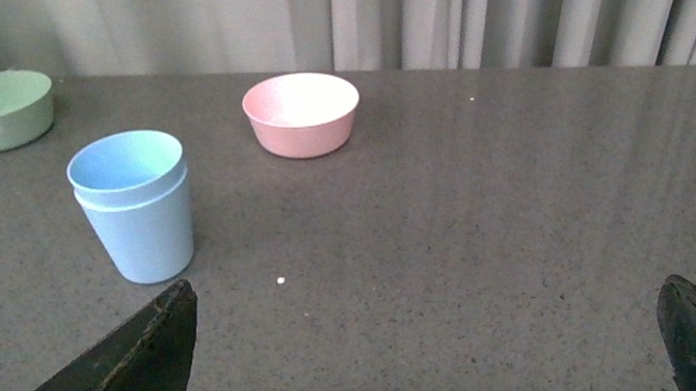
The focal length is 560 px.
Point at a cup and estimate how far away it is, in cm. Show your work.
Pixel: (149, 224)
Edges: (116, 135), (164, 279)
Size in pixels = √((164 - 116)² + (279 - 135)²) = 152 px
Actual size ≈ 11.4 cm
Depth = focal length × actual size / size in pixels = 560 × 11.4 / 152 = 42.0 cm
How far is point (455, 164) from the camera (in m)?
0.556
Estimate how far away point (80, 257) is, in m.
0.446
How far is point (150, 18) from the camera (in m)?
0.712
